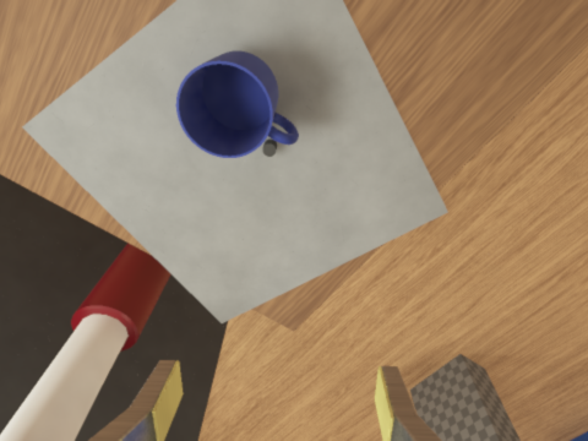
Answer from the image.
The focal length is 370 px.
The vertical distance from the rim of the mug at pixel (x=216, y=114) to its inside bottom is 76 millimetres.
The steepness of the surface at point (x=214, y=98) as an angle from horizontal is 0 deg.
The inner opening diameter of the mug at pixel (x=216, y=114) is 74 millimetres.
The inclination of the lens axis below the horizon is 60 deg.
